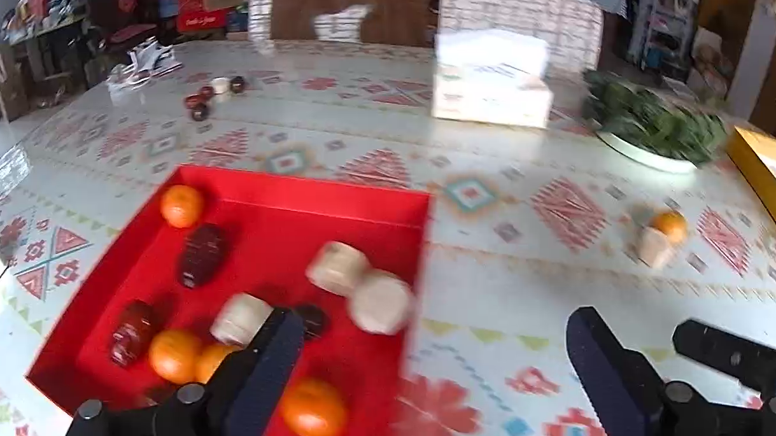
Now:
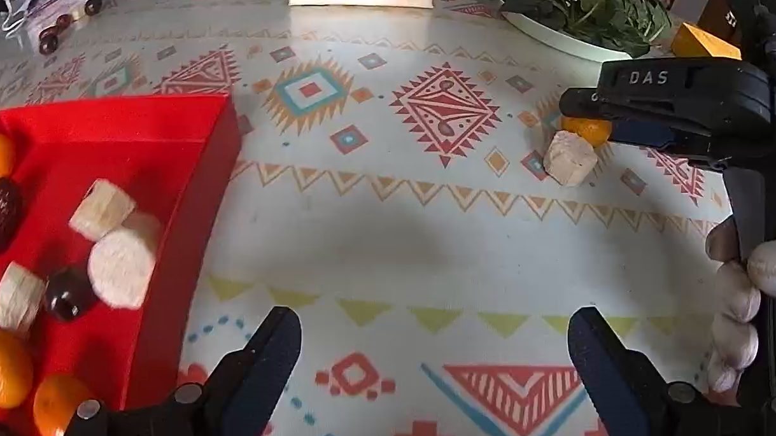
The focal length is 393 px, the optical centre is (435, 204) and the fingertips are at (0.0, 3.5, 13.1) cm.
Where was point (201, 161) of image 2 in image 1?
[419, 241]
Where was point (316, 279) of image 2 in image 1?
[501, 322]
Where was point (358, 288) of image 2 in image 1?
[530, 329]
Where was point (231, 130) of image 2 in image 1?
[424, 219]
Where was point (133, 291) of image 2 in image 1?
[391, 325]
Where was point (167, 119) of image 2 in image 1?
[373, 205]
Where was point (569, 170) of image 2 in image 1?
[654, 256]
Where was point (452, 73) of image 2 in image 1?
[569, 185]
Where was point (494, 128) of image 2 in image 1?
[602, 227]
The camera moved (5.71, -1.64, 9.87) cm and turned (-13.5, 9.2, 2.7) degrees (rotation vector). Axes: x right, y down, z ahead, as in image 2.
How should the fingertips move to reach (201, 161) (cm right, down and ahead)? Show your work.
Match in image 1: (419, 241)
Lens distortion: too large to triangulate
Depth by eye ~ 15.2 cm
Right of the camera ~ -10.4 cm
Down from the camera ~ -1.9 cm
Offset = (right, down, depth) - fingertips = (-10.4, -1.9, 15.2) - (0.0, 3.5, 13.1) = (-10.4, -5.4, 2.1) cm
Between the fingers? no
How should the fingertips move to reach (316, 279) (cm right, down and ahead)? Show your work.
Match in image 1: (501, 322)
Lens distortion: too large to triangulate
Depth by eye ~ 16.5 cm
Right of the camera ~ -5.3 cm
Down from the camera ~ 3.3 cm
Offset = (right, down, depth) - fingertips = (-5.3, 3.3, 16.5) - (0.0, 3.5, 13.1) = (-5.3, -0.2, 3.4) cm
Between the fingers? no
